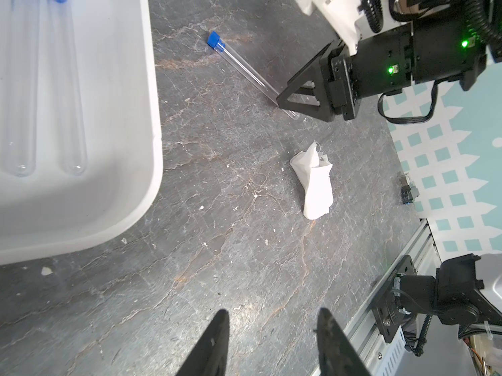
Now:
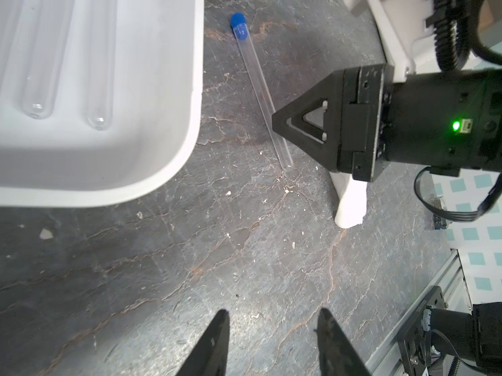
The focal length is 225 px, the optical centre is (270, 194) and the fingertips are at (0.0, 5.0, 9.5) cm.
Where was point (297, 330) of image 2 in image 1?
[276, 314]
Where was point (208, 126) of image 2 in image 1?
[176, 151]
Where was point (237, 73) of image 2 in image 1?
[197, 96]
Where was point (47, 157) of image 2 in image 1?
[36, 207]
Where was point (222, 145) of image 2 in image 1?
[190, 166]
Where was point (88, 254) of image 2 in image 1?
[84, 281]
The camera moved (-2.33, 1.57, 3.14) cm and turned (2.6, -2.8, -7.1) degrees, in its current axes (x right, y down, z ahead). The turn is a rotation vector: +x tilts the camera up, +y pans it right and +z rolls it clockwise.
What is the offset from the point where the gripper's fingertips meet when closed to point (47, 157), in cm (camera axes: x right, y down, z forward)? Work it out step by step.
In image 1: (36, 207)
Lens distortion: small, but non-square pixels can throw off triangulation
Depth ≈ 12.7 cm
Right of the camera = (x - centre x) × depth / focal length = (47 - 270) × 12.7 / 225 = -12.6 cm
Down from the camera = (y - centre y) × depth / focal length = (157 - 194) × 12.7 / 225 = -2.1 cm
Offset = (right, down, depth) - fingertips = (-12.6, -2.1, 12.7) - (0.0, 5.0, 9.5) = (-12.6, -7.1, 3.2) cm
Between the fingers? no
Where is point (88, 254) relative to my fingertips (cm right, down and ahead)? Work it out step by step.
In image 1: (84, 281)
Lens distortion: small, but non-square pixels can throw off triangulation
Depth ≈ 13.3 cm
Right of the camera ≈ -10.8 cm
Down from the camera ≈ 3.3 cm
Offset = (right, down, depth) - fingertips = (-10.8, 3.3, 13.3) - (0.0, 5.0, 9.5) = (-10.8, -1.7, 3.8) cm
Between the fingers? no
